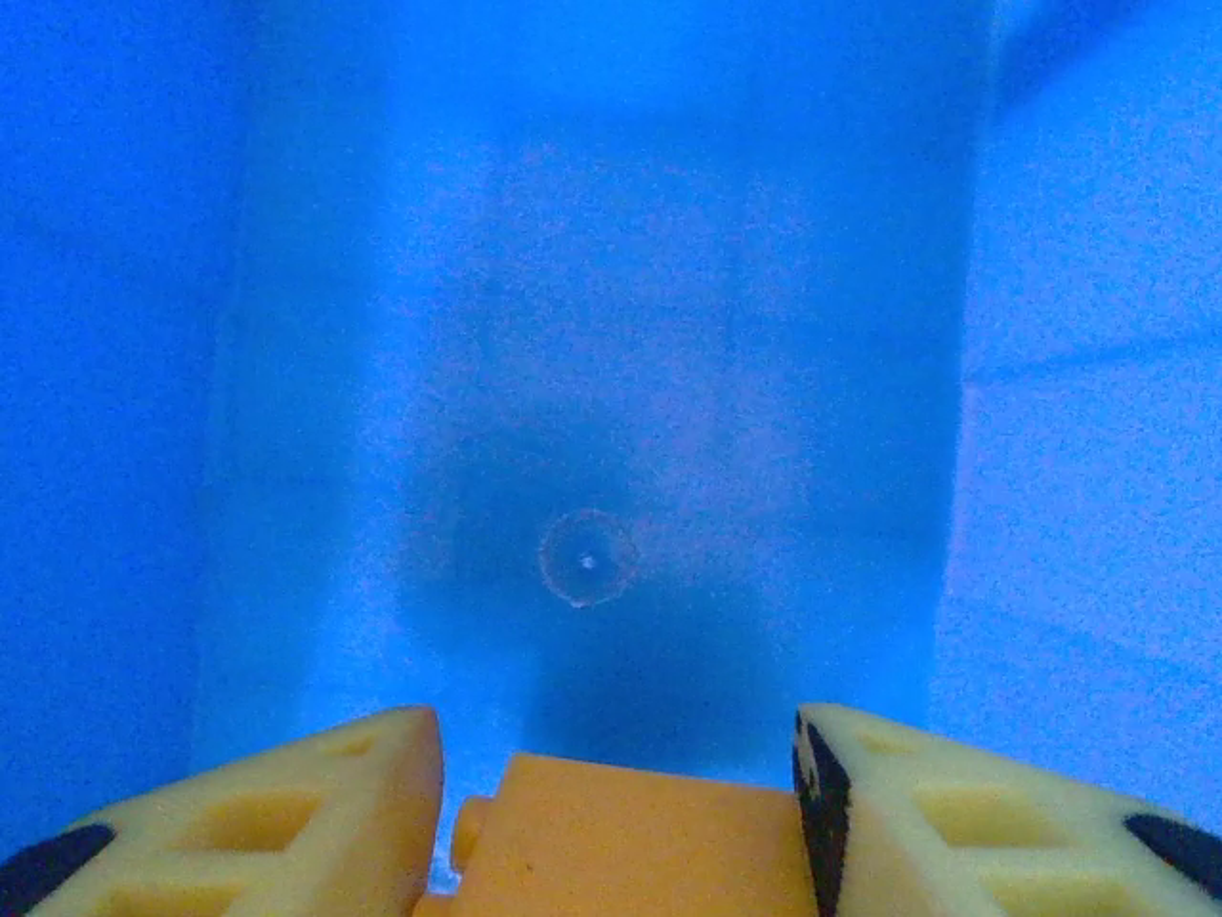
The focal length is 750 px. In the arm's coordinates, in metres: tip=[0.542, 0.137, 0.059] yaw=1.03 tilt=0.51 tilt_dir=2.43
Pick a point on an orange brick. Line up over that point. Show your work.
Orange brick: at (629, 845)
Where the gripper would land: (594, 678)
Offset right in the image ~ 0.001 m
Offset up in the image ~ -0.008 m
Image right, in the arm's axes = (cos(yaw), sin(yaw)) = (cos(1.03), sin(1.03)) = (0.515, 0.857)
Image up, in the arm's axes = (-sin(yaw), cos(yaw)) = (-0.857, 0.515)
Move = offset right * image right + offset up * image up = 0.001 * (0.515, 0.857) + (-0.008) * (-0.857, 0.515) = (0.007, -0.003) m
Goal = tip + move = (0.542, 0.137) + (0.007, -0.003) = (0.549, 0.134) m
Length of the move = sqrt(0.007**2 + (-0.003)**2) = 0.008 m
Already lined up (within 0.02 m)? 0.008 < 0.02, so yes
